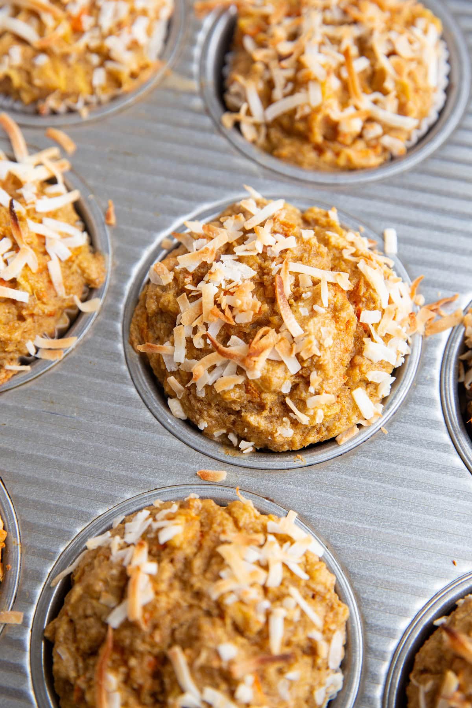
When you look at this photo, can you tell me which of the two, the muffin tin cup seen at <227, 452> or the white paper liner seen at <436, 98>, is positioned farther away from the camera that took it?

The white paper liner is farther.

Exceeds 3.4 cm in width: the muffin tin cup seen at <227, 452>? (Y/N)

Y

